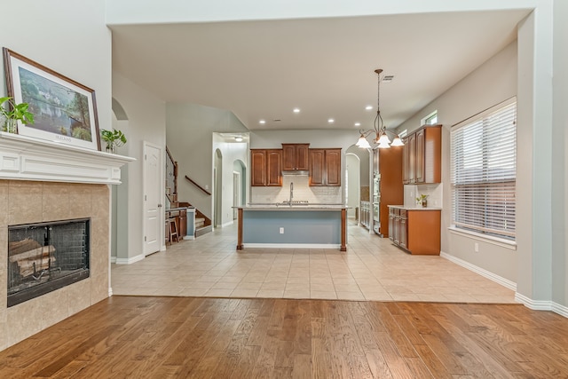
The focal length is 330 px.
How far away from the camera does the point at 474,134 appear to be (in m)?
4.88

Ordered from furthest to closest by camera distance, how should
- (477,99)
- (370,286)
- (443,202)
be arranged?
(443,202) → (477,99) → (370,286)

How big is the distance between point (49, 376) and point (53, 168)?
1.51 meters

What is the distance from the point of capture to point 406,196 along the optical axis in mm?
8023

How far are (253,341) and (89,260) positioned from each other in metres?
1.92

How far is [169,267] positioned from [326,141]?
573 cm

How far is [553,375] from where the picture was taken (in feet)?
6.70

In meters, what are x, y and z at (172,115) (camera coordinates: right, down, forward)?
(-3.46, -2.29, 10.22)

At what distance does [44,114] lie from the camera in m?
2.69

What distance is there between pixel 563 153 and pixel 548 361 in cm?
193

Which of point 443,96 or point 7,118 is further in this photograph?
point 443,96

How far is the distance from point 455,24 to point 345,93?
249 cm

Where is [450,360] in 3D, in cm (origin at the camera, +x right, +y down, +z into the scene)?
(112, 115, 221)

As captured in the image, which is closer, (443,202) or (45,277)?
(45,277)

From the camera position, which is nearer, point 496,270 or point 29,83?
point 29,83

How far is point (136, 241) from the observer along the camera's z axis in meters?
5.48

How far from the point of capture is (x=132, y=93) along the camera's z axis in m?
5.31

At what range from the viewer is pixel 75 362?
218 cm

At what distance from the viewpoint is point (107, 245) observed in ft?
11.6

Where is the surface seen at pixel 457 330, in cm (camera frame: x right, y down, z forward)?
(143, 116, 271)

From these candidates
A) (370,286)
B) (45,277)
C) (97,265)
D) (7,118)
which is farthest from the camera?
(370,286)

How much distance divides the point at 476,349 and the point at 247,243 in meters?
4.85

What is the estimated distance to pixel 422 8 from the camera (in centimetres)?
325
